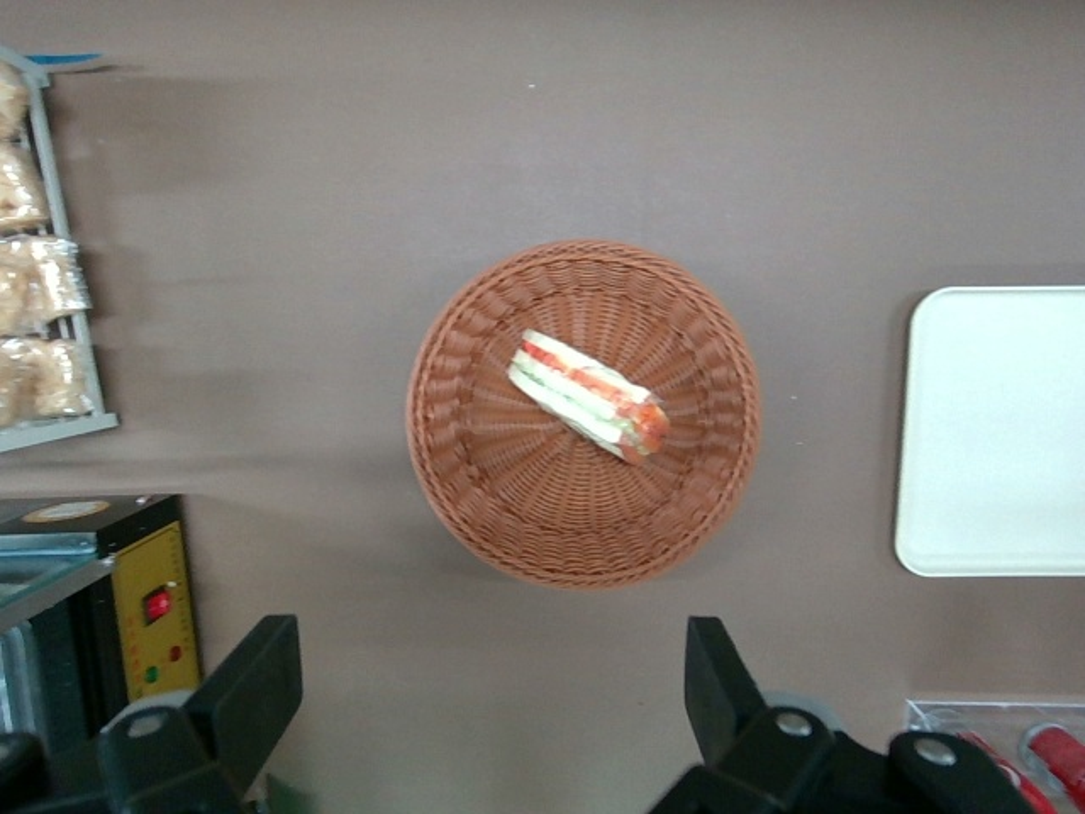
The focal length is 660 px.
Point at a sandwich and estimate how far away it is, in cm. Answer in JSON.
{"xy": [589, 395], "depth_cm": 49.4}
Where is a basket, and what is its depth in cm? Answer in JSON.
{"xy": [477, 499], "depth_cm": 58.7}
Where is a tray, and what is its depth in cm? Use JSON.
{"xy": [1001, 433], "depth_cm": 59.4}
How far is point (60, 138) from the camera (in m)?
0.58
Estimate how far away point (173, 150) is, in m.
0.58
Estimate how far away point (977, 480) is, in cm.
60.0
